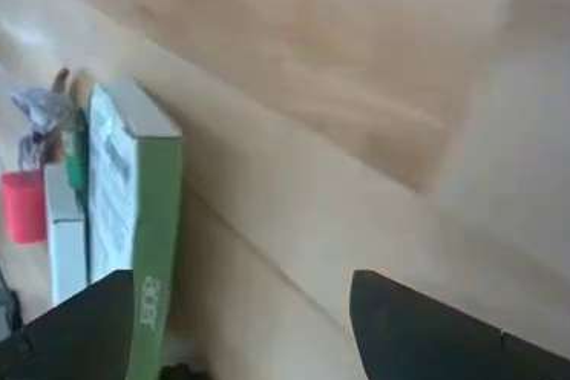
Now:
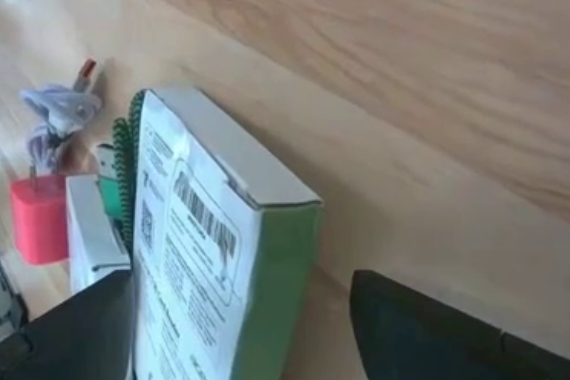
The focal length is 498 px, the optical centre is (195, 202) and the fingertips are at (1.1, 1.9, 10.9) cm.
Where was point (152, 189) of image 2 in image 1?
[95, 154]
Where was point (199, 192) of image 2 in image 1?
[115, 143]
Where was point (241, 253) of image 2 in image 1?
[131, 175]
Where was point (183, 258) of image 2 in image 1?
[109, 198]
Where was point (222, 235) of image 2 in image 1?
[124, 167]
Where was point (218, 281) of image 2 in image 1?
[123, 202]
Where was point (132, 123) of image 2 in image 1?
[89, 112]
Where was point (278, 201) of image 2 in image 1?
[151, 135]
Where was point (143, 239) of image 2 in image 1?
[92, 198]
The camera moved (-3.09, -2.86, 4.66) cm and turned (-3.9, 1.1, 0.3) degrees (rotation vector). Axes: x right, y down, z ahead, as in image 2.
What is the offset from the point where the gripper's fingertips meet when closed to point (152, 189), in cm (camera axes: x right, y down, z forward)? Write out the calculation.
Match in image 1: (95, 154)
Lens distortion: small
Corrected for the turn = (95, 154) rotated by (3.9, -1.1, -0.3) degrees = (84, 120)
Parallax in y = 120 - 189 = -69 px
Pixels from centre = 120 - 202 = -82 px
Depth = (focal length * move down - pixels from centre * move ahead) / parallax = (498 * (-2.86) - (-82) * 4.66) / (-69) = (-1424.28 - (-382.12)) / (-69) = -1042.16 / (-69) = 15.1 cm
Right of the camera = (x - centre x) * depth / focal length = (152 - 195) * 15.1 / 498 = -1.3 cm
Down from the camera = (y - centre y) * depth / focal length = (189 - 202) * 15.1 / 498 = -0.4 cm
Offset = (right, down, depth) - fingertips = (-1.3, -0.4, 15.1) - (1.1, 1.9, 10.9) = (-2.4, -2.3, 4.2) cm
Would the fingertips close on that exact spot? no
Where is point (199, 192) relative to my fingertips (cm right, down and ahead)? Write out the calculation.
Match in image 1: (115, 143)
Lens distortion: small
Corrected for the turn = (115, 143) rotated by (3.9, -1.1, -0.3) degrees = (104, 108)
Parallax in x = 104 - 199 = -95 px
Pixels from centre = 104 - 195 = -91 px
Depth = (focal length * move right - pixels from centre * move ahead) / parallax = (498 * (-3.09) - (-91) * 4.66) / (-95) = (-1538.82 - (-424.06)) / (-95) = -1114.76 / (-95) = 11.7 cm
Right of the camera = (x - centre x) * depth / focal length = (199 - 195) * 11.7 / 498 = 0.1 cm
Down from the camera = (y - centre y) * depth / focal length = (192 - 202) * 11.7 / 498 = -0.2 cm
Offset = (right, down, depth) - fingertips = (0.1, -0.2, 11.7) - (1.1, 1.9, 10.9) = (-1.0, -2.1, 0.8) cm
Would the fingertips close on that exact spot? no
